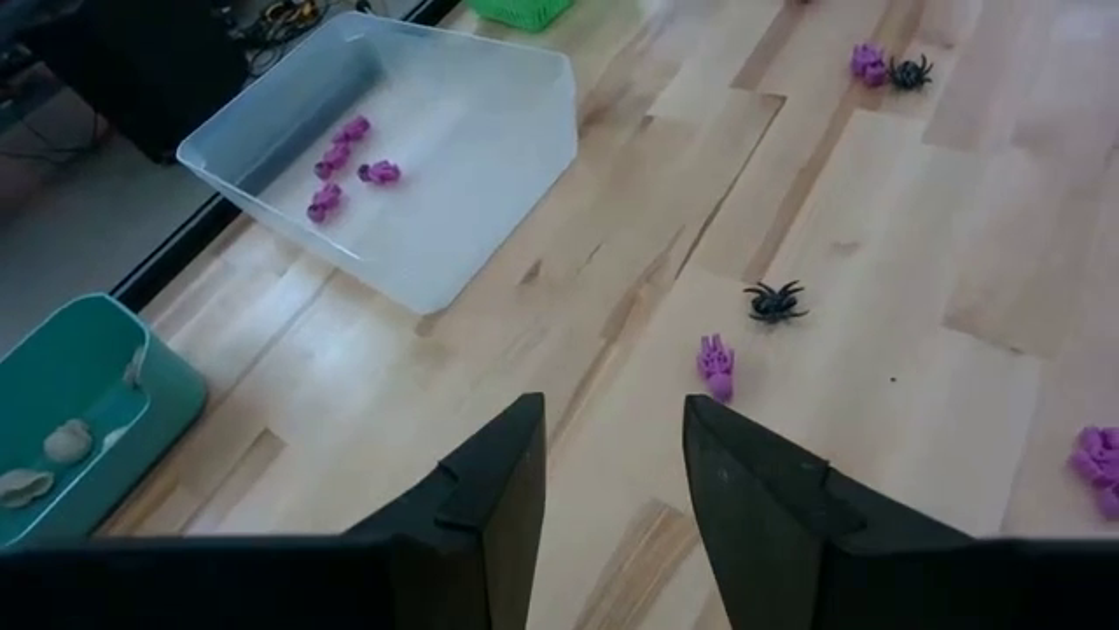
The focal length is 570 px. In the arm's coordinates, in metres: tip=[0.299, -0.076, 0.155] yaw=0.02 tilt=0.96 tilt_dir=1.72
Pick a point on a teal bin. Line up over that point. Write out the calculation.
Teal bin: pixel (105, 378)
Spot straight below the gripper: (661, 575)
Gap right in the image: about -0.359 m
Gap up in the image: about 0.135 m
Image right, in the arm's axes = (cos(yaw), sin(yaw)) = (cos(0.02), sin(0.02)) = (1.000, 0.020)
Image up, in the arm's axes = (-sin(yaw), cos(yaw)) = (-0.020, 1.000)
Move = gap right * image right + gap up * image up = -0.359 * (1.000, 0.020) + 0.135 * (-0.020, 1.000) = (-0.362, 0.128) m
Target = tip + move = (0.299, -0.076) + (-0.362, 0.128) = (-0.063, 0.052) m
Length of the move = sqrt((-0.362)^2 + 0.128^2) = 0.384 m
Lined up before moving (within 0.02 m)? 0.384 >= 0.02, so no
